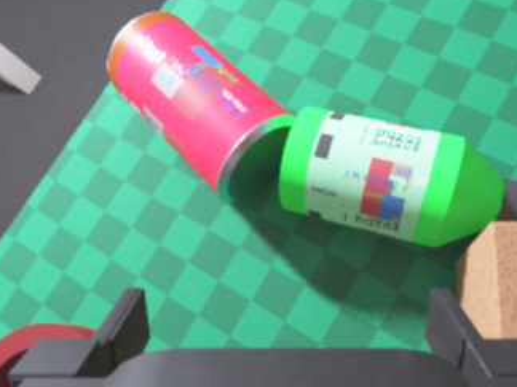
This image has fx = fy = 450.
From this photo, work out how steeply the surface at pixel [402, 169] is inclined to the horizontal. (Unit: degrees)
8°.
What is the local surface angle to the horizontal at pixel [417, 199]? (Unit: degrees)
33°.
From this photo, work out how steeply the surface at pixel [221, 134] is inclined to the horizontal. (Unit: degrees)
15°.
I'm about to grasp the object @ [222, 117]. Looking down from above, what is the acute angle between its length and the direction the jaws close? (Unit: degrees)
46°.
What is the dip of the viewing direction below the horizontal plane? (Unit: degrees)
66°.
